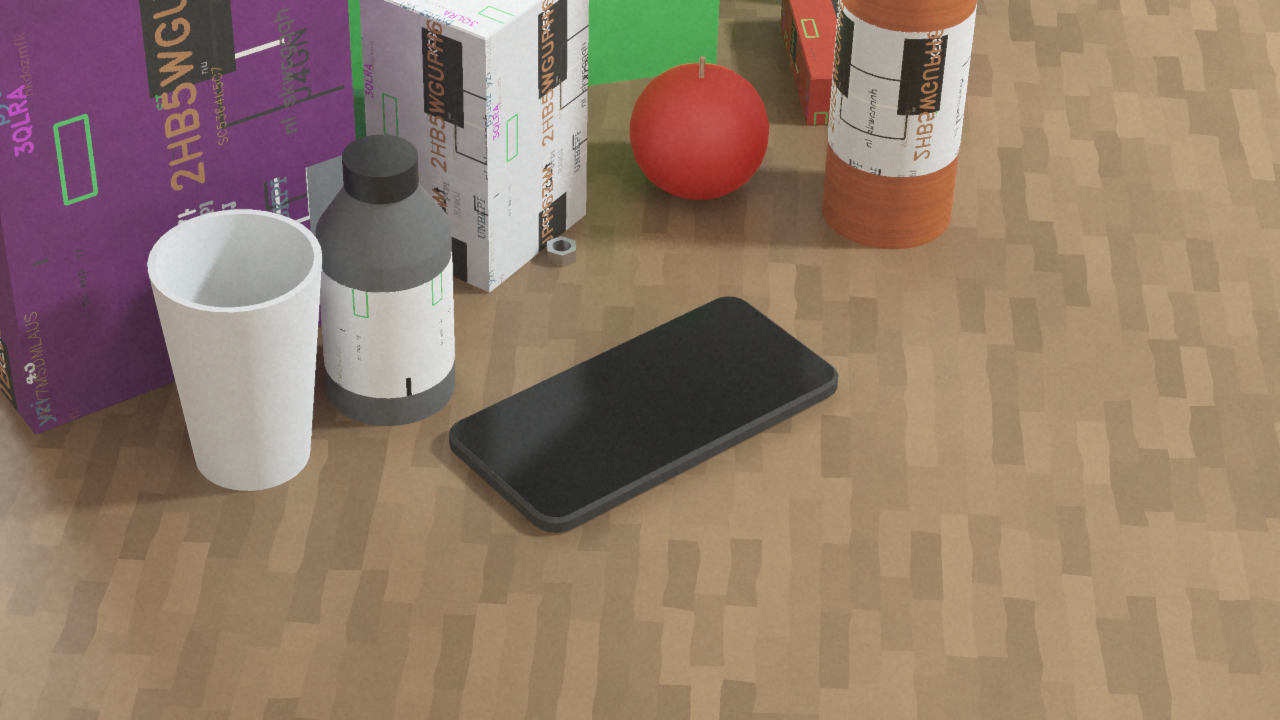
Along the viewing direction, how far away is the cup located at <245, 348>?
99.1 centimetres
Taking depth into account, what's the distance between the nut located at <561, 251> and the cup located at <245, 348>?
21.5 centimetres
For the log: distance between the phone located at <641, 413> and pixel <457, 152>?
14.2 centimetres
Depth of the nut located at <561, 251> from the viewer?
116.7 centimetres
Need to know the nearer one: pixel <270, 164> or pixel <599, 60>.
pixel <270, 164>
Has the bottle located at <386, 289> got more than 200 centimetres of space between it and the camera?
nope
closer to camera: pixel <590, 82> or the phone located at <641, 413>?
the phone located at <641, 413>
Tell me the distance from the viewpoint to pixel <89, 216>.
102.5 centimetres
